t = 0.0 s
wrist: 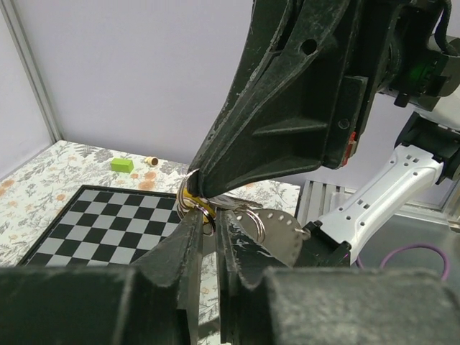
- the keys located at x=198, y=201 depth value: 5 inches
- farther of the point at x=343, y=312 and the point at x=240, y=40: the point at x=240, y=40
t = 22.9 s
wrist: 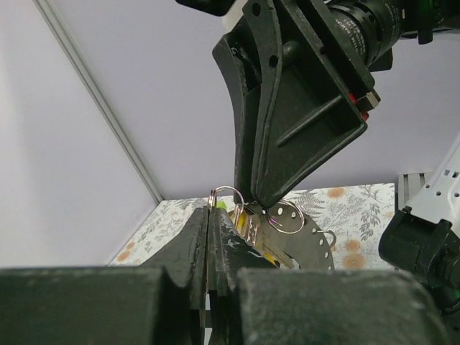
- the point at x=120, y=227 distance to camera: 37 inches
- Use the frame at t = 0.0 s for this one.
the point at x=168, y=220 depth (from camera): 24 inches
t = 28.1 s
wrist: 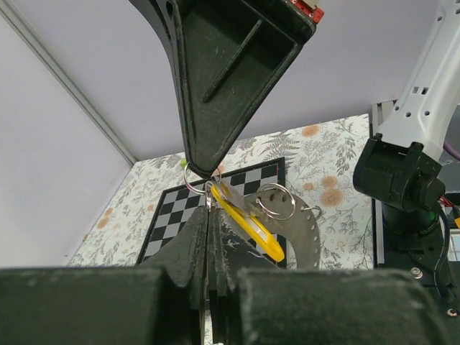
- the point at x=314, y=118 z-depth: 29 inches
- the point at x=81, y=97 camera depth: 34 inches
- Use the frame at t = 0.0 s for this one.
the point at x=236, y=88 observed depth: 6 inches
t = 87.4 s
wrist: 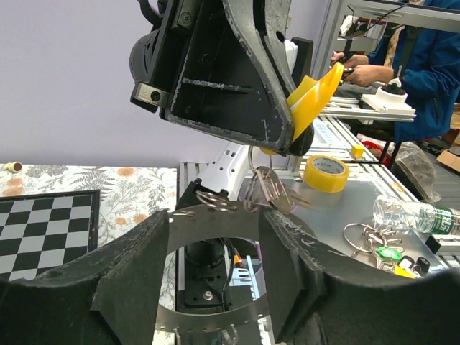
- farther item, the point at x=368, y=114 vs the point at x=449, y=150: the point at x=449, y=150
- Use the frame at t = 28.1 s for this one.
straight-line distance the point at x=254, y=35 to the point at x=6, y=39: 34 inches
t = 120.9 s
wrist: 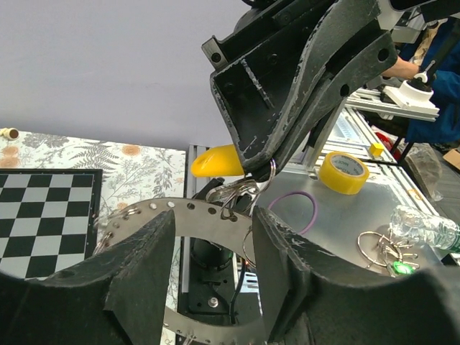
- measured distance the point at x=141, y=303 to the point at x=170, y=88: 25 inches
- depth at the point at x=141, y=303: 3 inches
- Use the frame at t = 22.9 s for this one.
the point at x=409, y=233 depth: 16 inches
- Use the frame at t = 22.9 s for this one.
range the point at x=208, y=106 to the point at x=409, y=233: 22 inches
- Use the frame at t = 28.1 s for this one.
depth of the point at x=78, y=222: 33 inches
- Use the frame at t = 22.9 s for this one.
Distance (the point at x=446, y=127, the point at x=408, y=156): 4 inches
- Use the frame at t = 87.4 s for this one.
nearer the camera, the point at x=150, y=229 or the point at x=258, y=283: the point at x=150, y=229
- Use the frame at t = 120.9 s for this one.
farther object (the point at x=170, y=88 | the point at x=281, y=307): the point at x=170, y=88
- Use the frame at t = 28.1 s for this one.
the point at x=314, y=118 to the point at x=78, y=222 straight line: 27 inches
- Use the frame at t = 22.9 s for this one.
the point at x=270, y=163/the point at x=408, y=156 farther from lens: the point at x=408, y=156
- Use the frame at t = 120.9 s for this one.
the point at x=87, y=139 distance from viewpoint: 28 inches
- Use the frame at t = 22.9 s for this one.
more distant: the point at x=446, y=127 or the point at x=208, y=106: the point at x=208, y=106
